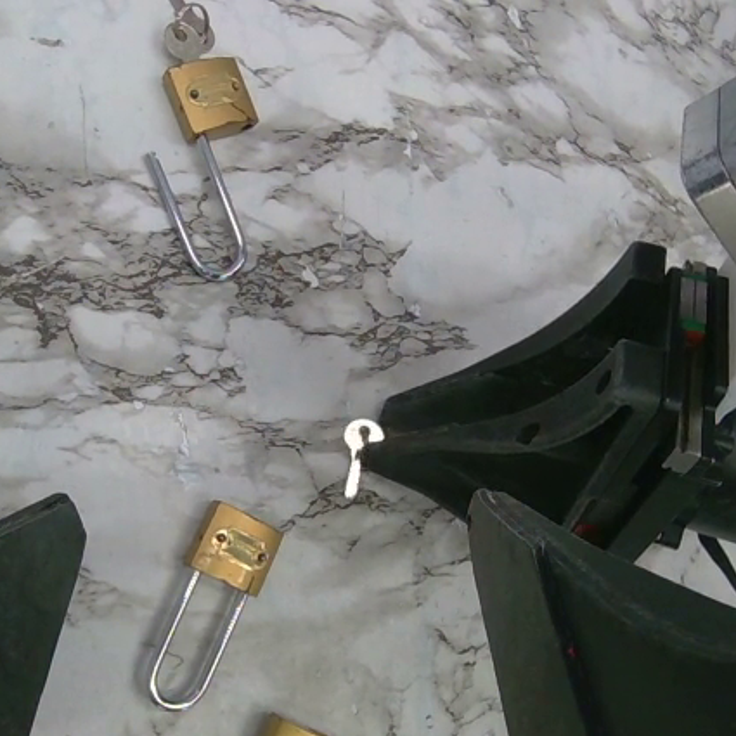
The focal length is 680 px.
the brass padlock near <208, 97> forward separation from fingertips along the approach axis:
176 mm
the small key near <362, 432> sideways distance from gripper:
right: 32 mm
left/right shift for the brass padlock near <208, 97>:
left: 28 mm
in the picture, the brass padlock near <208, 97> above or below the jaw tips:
above
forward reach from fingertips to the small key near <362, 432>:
101 mm
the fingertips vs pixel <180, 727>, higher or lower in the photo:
higher
